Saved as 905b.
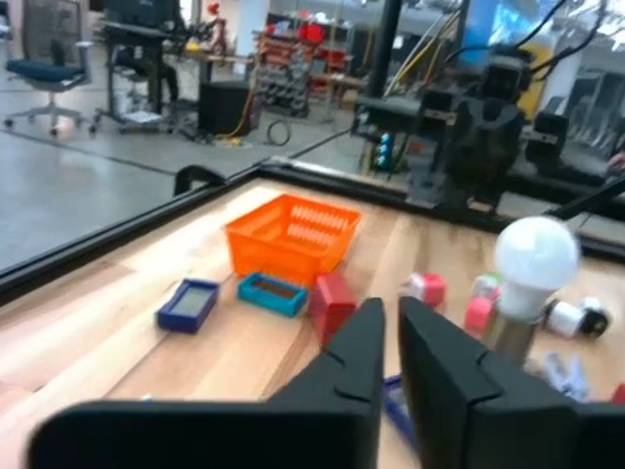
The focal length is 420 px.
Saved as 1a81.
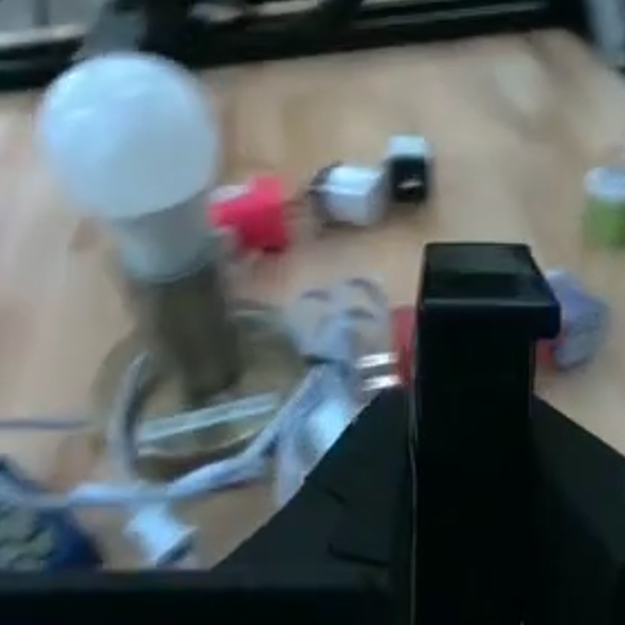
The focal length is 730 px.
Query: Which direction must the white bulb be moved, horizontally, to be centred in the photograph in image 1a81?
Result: Right.
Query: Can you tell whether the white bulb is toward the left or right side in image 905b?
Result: Right.
